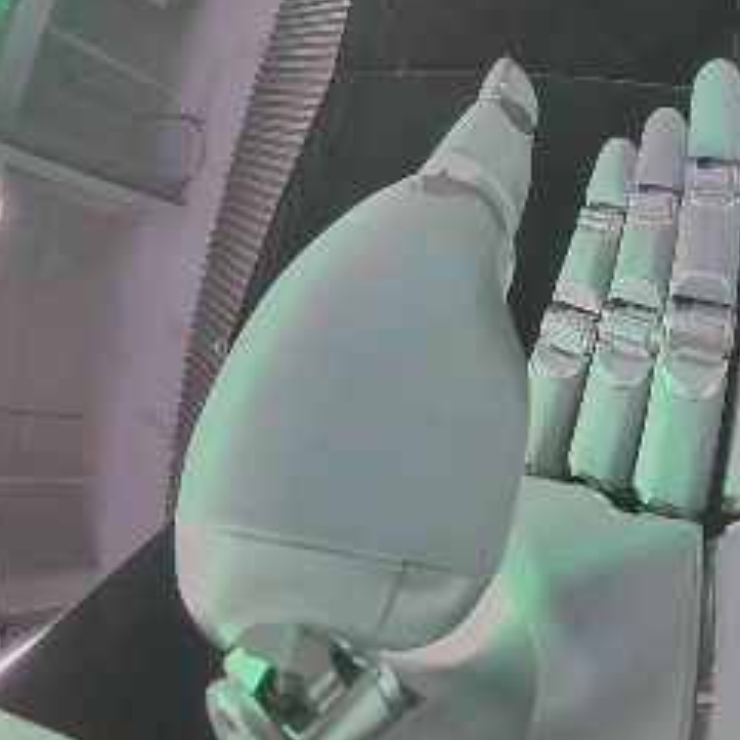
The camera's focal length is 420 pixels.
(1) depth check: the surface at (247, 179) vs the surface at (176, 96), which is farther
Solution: The surface at (176, 96) sits farther back.
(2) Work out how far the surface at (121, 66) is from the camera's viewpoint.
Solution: About 191 cm.
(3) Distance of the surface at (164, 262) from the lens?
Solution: Somewhere near 216 cm.
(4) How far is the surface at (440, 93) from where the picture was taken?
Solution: Estimated at 82 cm.
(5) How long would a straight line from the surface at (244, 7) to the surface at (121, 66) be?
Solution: Roughly 85 cm in a straight line.
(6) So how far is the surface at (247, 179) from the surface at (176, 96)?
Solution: I'd say 106 cm.
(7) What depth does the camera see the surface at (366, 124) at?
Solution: 99 cm or so.
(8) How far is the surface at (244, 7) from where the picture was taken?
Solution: The surface at (244, 7) sits about 164 cm away.
